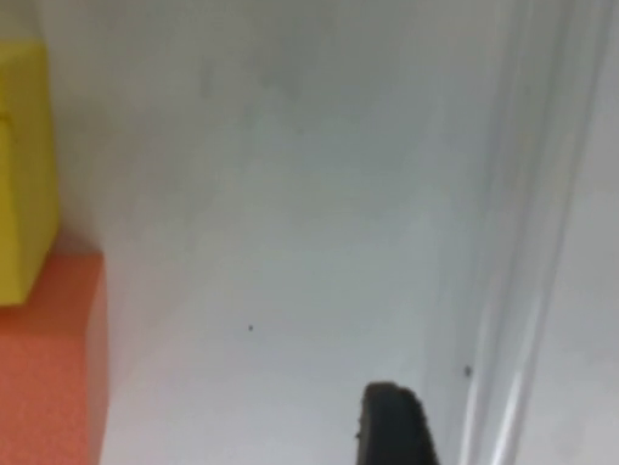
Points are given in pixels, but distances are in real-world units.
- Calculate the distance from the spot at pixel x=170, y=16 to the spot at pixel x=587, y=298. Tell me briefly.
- 11.1 cm
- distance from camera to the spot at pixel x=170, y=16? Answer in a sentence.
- The spot at pixel x=170, y=16 sits about 14.6 cm away.
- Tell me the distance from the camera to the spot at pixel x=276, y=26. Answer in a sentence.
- I'd say 15.0 cm.
